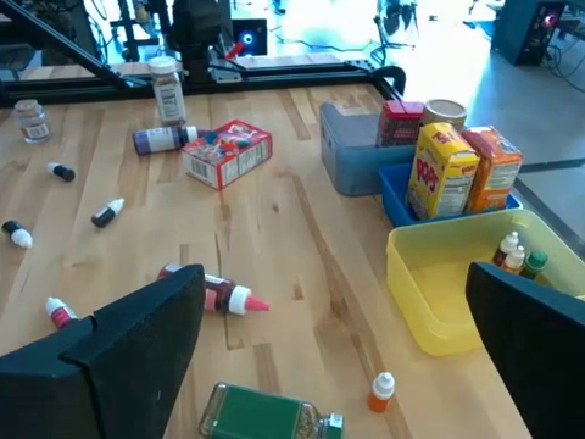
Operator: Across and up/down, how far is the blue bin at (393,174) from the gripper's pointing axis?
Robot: Right 102 millimeters and down 77 millimeters
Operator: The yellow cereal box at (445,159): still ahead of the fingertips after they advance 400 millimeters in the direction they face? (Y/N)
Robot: N
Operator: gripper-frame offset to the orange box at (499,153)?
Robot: Right 199 millimeters, down 30 millimeters and forward 334 millimeters
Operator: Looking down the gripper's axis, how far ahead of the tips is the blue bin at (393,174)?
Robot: 415 millimeters
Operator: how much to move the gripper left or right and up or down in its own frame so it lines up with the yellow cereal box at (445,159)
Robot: Right 138 millimeters and down 36 millimeters
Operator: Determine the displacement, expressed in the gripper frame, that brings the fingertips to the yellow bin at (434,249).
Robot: Right 135 millimeters, down 139 millimeters and forward 317 millimeters
